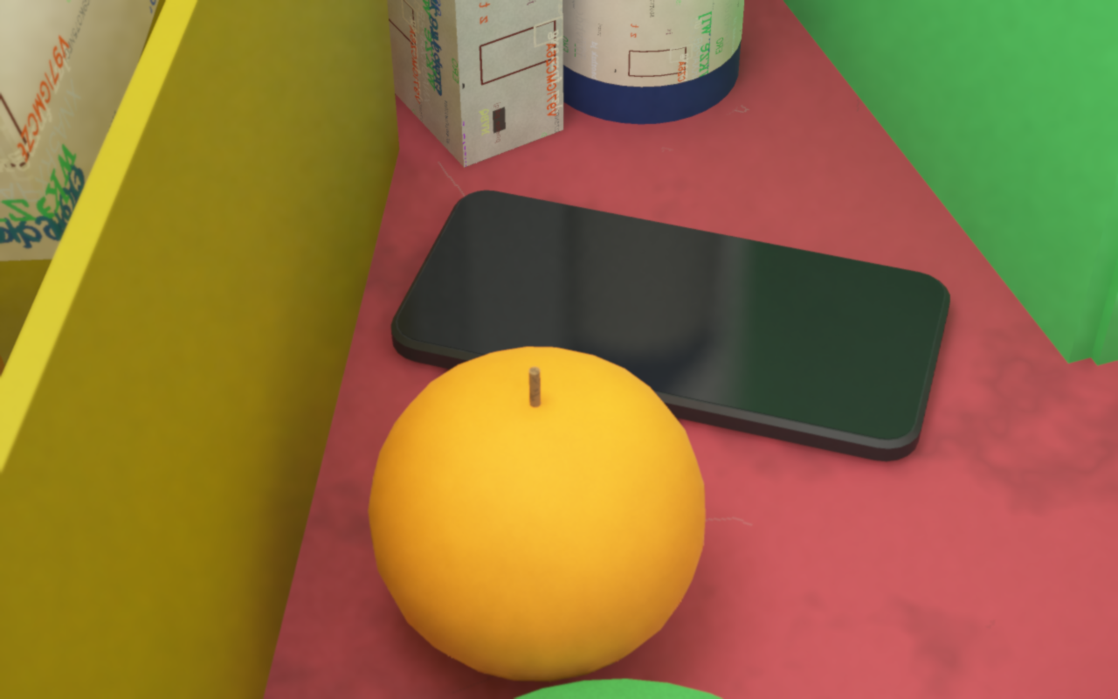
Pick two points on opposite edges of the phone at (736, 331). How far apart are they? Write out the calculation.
Real size ≈ 14.9 cm
Opposite edges: (423, 264), (934, 374)
Size in pixels = √((934 - 423)² + (374 - 264)²) = 523 px
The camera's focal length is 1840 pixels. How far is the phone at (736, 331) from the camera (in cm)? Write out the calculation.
Distance from the camera = focal length · real size / size in pixels = 1840 · 14.9 / 523 = 52.4 cm
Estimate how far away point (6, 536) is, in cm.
26.2
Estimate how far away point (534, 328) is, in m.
0.515
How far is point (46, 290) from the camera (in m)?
0.286
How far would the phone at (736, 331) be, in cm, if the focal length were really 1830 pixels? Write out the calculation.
Distance from the camera = focal length · real size / size in pixels = 1830 · 14.9 / 523 = 52.1 cm
